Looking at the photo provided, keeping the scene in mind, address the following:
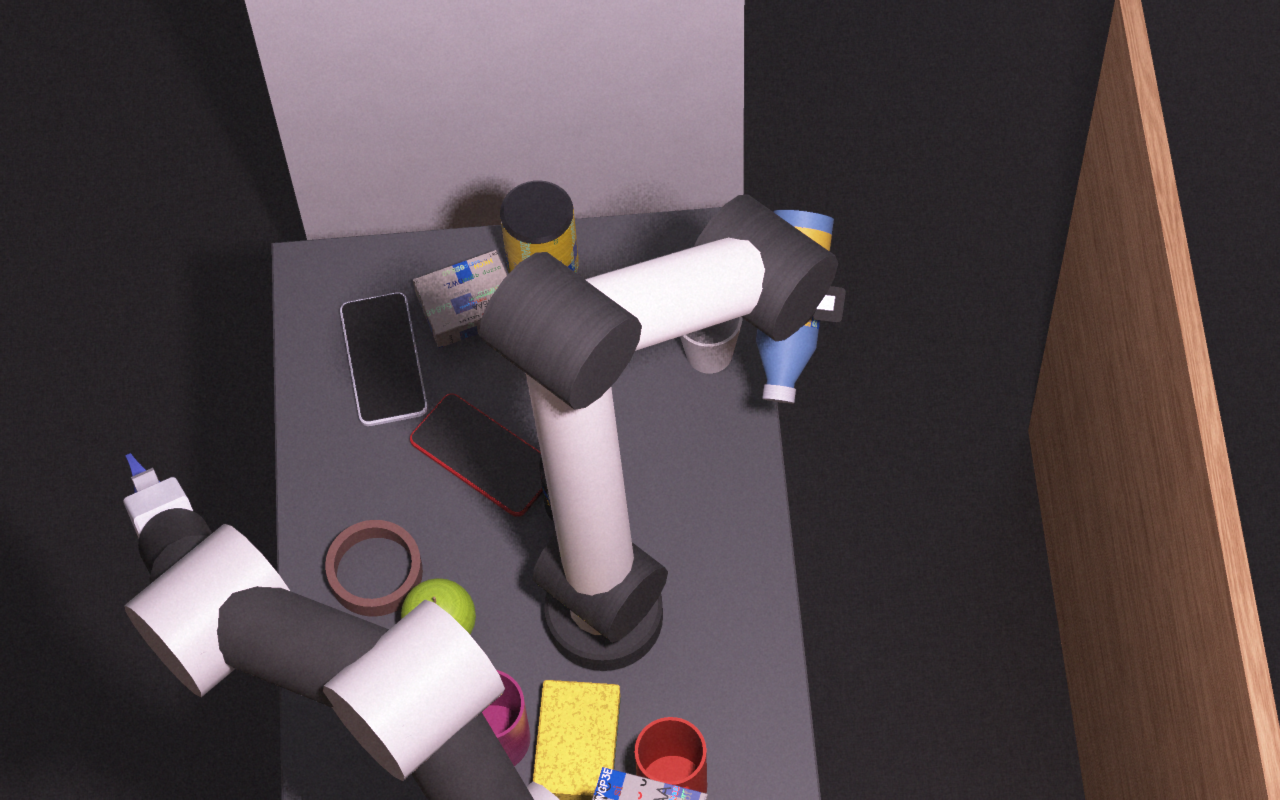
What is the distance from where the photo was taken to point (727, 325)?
2.876m

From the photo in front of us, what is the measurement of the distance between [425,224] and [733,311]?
3.786ft

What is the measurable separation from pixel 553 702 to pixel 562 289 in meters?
0.622

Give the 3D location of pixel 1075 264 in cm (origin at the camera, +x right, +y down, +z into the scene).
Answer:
(46.9, -14.6, 306.8)

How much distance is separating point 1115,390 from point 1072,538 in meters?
0.393

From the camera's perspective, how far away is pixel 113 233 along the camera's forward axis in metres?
3.693

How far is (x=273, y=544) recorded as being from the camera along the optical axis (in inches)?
137.07

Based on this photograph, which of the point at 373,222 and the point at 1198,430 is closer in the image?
the point at 1198,430

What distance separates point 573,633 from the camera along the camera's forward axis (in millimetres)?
2721

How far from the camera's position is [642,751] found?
2.636m

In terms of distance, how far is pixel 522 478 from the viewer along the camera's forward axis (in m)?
2.828

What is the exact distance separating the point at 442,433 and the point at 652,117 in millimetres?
575

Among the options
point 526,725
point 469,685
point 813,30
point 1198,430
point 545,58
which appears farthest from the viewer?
point 813,30

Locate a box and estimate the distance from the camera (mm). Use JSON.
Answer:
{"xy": [459, 296], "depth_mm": 2902}

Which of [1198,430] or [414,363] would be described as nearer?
[1198,430]

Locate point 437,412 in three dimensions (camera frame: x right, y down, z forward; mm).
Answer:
(-204, 13, 2865)

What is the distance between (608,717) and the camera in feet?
8.816

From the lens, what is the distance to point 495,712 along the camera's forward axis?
271.9 cm
